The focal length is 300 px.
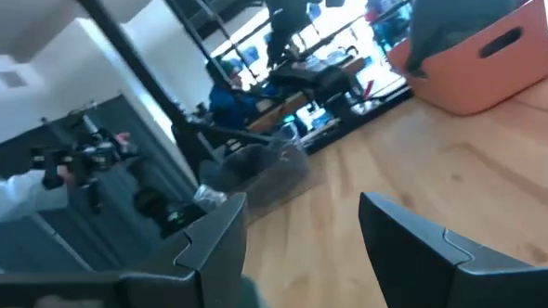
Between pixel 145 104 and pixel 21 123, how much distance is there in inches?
47.58

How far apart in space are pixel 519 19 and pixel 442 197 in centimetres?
26.8

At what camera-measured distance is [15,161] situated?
2.526m

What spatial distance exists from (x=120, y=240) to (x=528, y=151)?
313.3 centimetres

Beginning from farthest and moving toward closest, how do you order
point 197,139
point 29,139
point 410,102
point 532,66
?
point 29,139 → point 197,139 → point 410,102 → point 532,66

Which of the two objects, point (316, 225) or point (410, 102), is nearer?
point (316, 225)

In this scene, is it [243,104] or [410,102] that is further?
[243,104]

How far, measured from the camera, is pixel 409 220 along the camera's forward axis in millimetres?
81

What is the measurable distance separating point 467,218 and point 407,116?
13.94 inches

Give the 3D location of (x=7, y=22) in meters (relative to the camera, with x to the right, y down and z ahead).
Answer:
(-2.743, -1.355, 3.175)

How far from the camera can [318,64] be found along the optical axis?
747 millimetres

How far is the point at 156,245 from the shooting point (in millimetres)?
3047

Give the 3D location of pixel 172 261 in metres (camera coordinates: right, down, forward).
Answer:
(-0.020, 0.021, 0.060)

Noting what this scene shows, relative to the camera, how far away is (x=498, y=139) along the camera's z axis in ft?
1.275

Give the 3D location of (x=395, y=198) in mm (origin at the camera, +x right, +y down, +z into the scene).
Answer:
(169, 62, 416)

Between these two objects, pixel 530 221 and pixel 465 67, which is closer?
pixel 530 221

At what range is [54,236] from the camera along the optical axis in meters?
2.459

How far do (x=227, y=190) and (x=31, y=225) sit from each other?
2.599 meters

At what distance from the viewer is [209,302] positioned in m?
0.064

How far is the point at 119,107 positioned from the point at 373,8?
3217 millimetres

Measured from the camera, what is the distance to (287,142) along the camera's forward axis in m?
0.589

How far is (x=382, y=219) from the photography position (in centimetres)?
8.8

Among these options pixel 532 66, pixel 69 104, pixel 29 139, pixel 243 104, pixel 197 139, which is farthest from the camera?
pixel 69 104
